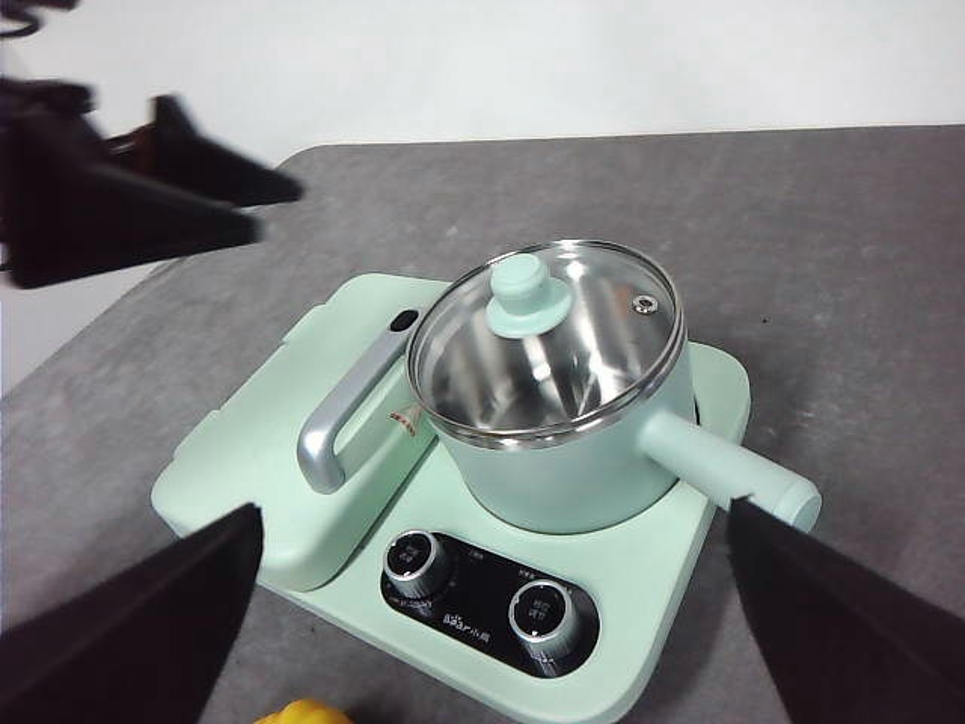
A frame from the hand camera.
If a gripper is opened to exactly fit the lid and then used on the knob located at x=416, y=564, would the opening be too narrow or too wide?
Too wide

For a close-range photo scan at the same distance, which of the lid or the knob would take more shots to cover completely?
The lid

